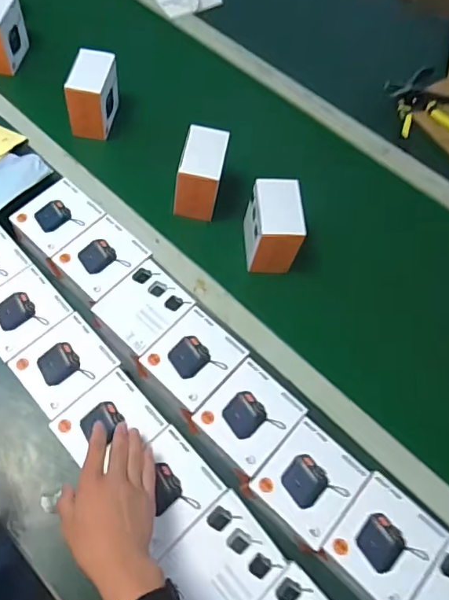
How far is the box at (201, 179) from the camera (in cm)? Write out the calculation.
Opposite edges: (209, 127), (189, 218)
True span: about 14.7 cm
Span in pixels = sqrt((209 - 189)^2 + (218 - 127)^2) = 93 px
Focal length: about 490 px
Distance from the camera = focal length * true span / span in pixels = 490 * 14.7 / 93 = 77.5 cm
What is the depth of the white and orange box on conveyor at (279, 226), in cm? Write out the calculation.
Opposite edges: (274, 178), (274, 274)
True span: about 14.3 cm
Span in pixels = 274 - 178 = 96 px
Distance from the camera = focal length * true span / span in pixels = 490 * 14.3 / 96 = 73.0 cm
